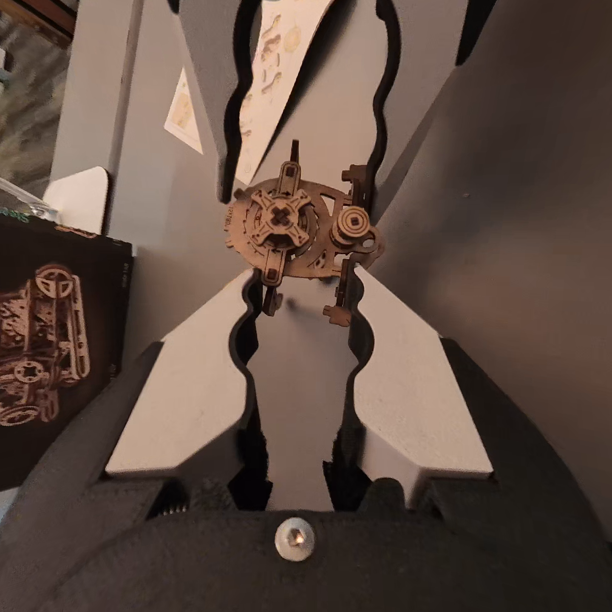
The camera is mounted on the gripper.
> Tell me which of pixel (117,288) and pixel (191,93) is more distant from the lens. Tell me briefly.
That's pixel (117,288).
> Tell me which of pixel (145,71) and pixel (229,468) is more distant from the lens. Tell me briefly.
That's pixel (145,71).
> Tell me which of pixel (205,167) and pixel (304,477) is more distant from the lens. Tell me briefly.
That's pixel (205,167).
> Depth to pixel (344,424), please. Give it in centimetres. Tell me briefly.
Close to 7.6 cm.
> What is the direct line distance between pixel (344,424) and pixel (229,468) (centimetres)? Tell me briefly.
About 2.6 cm, straight-line.
